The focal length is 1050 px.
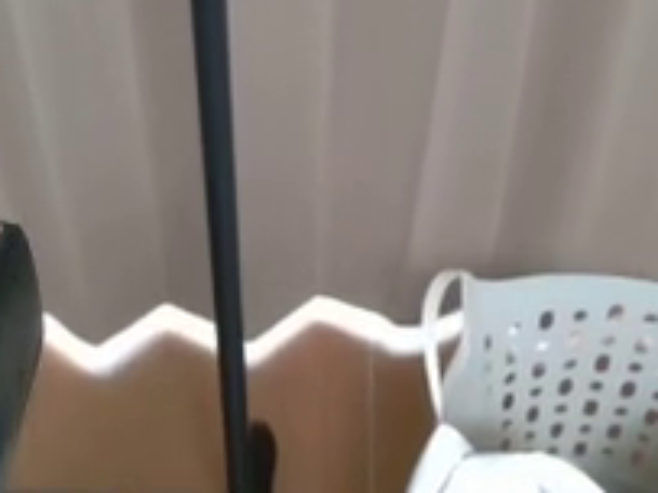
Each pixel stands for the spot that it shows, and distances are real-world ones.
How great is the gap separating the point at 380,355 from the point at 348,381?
6.5cm

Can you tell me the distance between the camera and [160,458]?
124.8cm

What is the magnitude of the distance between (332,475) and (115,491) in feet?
0.84

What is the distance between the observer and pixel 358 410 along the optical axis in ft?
4.33

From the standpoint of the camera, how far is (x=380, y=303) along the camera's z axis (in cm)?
135.7

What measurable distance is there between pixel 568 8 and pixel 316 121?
0.31 metres

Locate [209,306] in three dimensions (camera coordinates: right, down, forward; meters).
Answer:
(-0.155, 0.082, 1.377)

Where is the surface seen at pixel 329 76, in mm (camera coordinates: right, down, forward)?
(2, -184, 1172)

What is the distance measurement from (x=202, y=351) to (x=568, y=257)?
1.600 feet

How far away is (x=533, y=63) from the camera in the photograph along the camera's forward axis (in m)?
1.13

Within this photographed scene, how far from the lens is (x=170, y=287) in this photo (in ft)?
4.55

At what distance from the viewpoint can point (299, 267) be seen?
1.35m

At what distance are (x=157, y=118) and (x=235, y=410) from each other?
442mm

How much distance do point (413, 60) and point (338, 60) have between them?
86 mm

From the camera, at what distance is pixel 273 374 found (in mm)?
1355

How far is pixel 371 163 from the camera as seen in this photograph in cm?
122.9

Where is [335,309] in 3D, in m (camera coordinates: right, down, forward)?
(0.011, 0.088, 1.407)

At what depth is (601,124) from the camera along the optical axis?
1.15 metres
